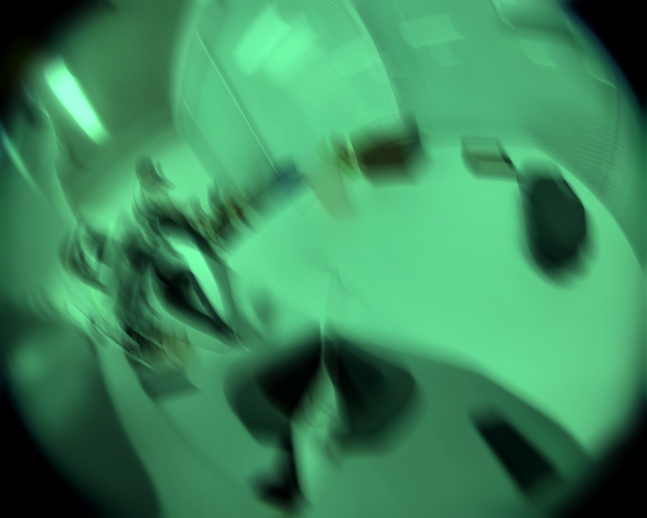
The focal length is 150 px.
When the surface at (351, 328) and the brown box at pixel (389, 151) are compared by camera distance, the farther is the brown box at pixel (389, 151).
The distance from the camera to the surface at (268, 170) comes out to 136.5 cm.
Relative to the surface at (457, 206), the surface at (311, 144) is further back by 71.9 cm.
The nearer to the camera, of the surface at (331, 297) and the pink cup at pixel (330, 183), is the surface at (331, 297).
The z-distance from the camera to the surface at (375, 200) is 29.1 cm.
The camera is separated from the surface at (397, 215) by 22.8 cm.
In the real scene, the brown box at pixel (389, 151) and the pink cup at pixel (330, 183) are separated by 17.0 cm, point to point.
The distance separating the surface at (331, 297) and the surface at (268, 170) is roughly 162.2 cm.
